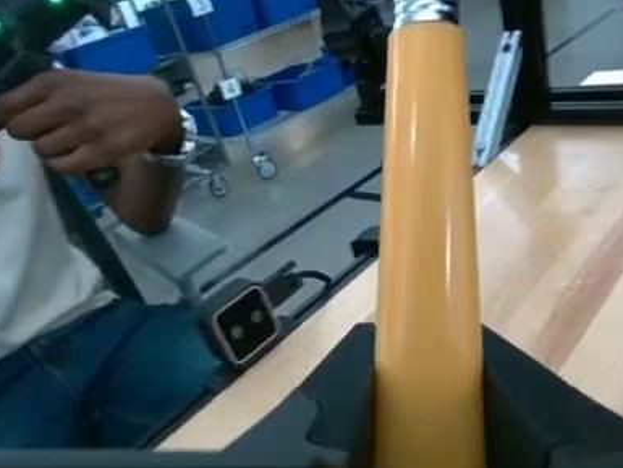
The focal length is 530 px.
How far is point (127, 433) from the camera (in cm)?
73.6
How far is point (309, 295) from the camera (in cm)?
41.2
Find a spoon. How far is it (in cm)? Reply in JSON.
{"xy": [428, 203], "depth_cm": 9.2}
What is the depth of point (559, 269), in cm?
35.8
